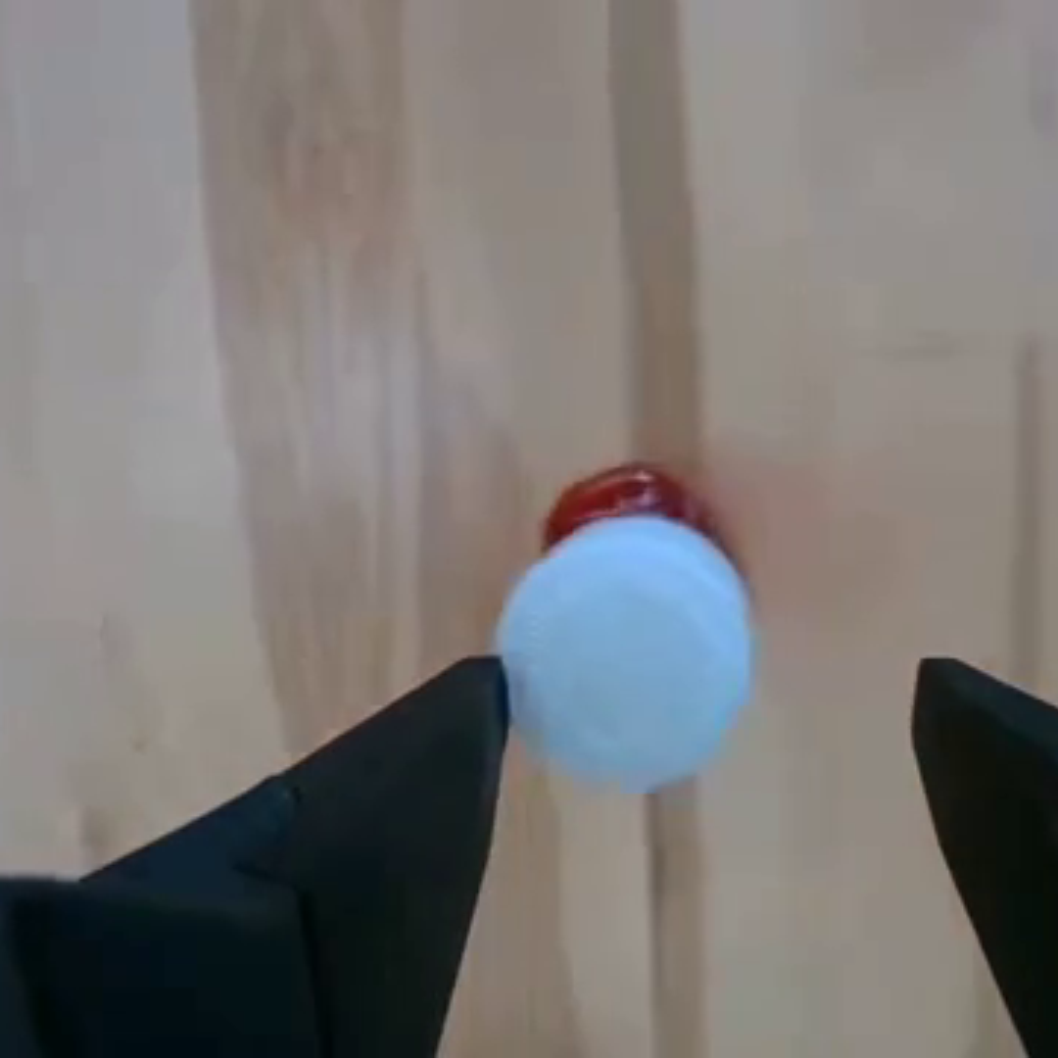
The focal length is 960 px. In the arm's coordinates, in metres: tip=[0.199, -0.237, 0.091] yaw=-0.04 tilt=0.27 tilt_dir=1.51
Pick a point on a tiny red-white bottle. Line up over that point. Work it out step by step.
Tiny red-white bottle: at (627, 636)
Where the gripper would land: (714, 706)
Gap right in the picture ≈ -0.010 m
Gap up in the picture ≈ 0.009 m
Picture right, in the arm's axes = (cos(yaw), sin(yaw)) = (cos(-0.04), sin(-0.04)) = (0.999, -0.040)
Picture up, in the arm's axes = (-sin(yaw), cos(yaw)) = (0.040, 0.999)
Move = gap right × picture right + gap up × picture up = -0.010 × (0.999, -0.040) + 0.009 × (0.040, 0.999) = (-0.010, 0.009) m
Goal = tip + move = (0.199, -0.237) + (-0.010, 0.009) = (0.189, -0.228) m
Distance to move = √((-0.010)² + 0.009²) = 0.013 m
Lined up before moving (within 0.02 m)? 0.013 < 0.02, so yes
